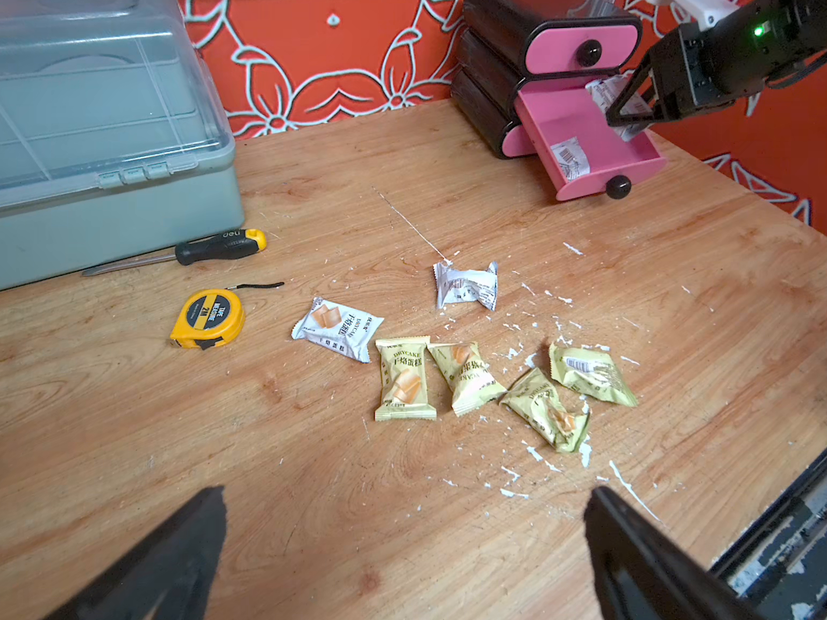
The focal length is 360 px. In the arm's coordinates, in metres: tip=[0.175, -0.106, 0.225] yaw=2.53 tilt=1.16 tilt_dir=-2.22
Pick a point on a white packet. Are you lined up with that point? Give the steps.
White packet: pixel (336, 325)
Where the gripper would land, going straight down: (379, 574)
Gap right in the picture ≈ -0.050 m
Gap up in the picture ≈ 0.191 m
Picture right, in the arm's axes = (cos(yaw), sin(yaw)) = (cos(2.53), sin(2.53)) = (-0.819, 0.574)
Picture up, in the arm's axes = (-sin(yaw), cos(yaw)) = (-0.574, -0.819)
Move = gap right * picture right + gap up * picture up = -0.050 * (-0.819, 0.574) + 0.191 * (-0.574, -0.819) = (-0.069, -0.185) m
New position = tip + move = (0.175, -0.106) + (-0.069, -0.185) = (0.106, -0.291) m
Length of the move = sqrt((-0.069)^2 + (-0.185)^2) = 0.197 m
Lined up (within 0.02 m)? 0.197 >= 0.02, so no
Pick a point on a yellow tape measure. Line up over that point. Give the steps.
Yellow tape measure: pixel (210, 320)
Where the gripper would land, going straight down: (379, 574)
Gap right in the picture ≈ -0.172 m
Gap up in the picture ≈ 0.190 m
Picture right, in the arm's axes = (cos(yaw), sin(yaw)) = (cos(2.53), sin(2.53)) = (-0.819, 0.574)
Picture up, in the arm's axes = (-sin(yaw), cos(yaw)) = (-0.574, -0.819)
Move = gap right * picture right + gap up * picture up = -0.172 * (-0.819, 0.574) + 0.190 * (-0.574, -0.819) = (0.032, -0.254) m
New position = tip + move = (0.175, -0.106) + (0.032, -0.254) = (0.207, -0.360) m
Length of the move = sqrt(0.032^2 + (-0.254)^2) = 0.256 m
Lined up before moving (within 0.02 m)? 0.256 >= 0.02, so no
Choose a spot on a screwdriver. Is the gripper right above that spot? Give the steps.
Screwdriver: pixel (232, 244)
Where the gripper would land, going straight down: (379, 574)
Gap right in the picture ≈ -0.179 m
Gap up in the picture ≈ 0.288 m
Picture right, in the arm's axes = (cos(yaw), sin(yaw)) = (cos(2.53), sin(2.53)) = (-0.819, 0.574)
Picture up, in the arm's axes = (-sin(yaw), cos(yaw)) = (-0.574, -0.819)
Move = gap right * picture right + gap up * picture up = -0.179 * (-0.819, 0.574) + 0.288 * (-0.574, -0.819) = (-0.019, -0.339) m
New position = tip + move = (0.175, -0.106) + (-0.019, -0.339) = (0.156, -0.445) m
Length of the move = sqrt((-0.019)^2 + (-0.339)^2) = 0.340 m
Lined up (within 0.02 m)? 0.340 >= 0.02, so no
